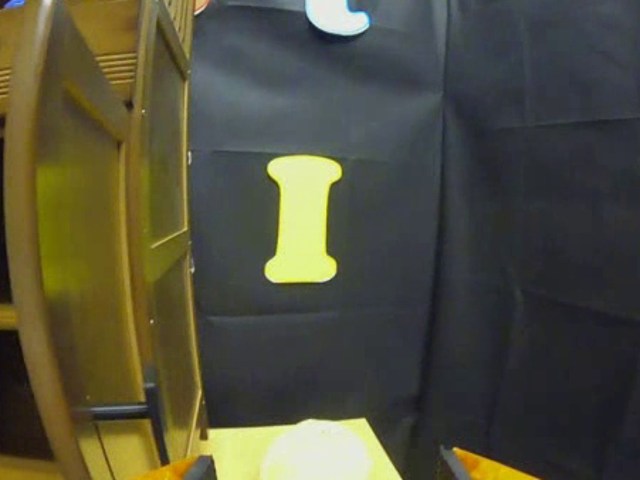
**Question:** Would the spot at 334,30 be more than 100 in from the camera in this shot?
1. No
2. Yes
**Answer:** 1

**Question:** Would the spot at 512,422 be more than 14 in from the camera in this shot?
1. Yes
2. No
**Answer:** 1

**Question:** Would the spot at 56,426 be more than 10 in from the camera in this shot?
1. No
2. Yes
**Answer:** 1

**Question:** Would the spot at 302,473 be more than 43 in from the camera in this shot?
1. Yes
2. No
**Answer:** 2

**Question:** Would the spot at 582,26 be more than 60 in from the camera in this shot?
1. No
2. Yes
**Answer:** 1

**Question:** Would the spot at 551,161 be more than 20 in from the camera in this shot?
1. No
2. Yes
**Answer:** 2

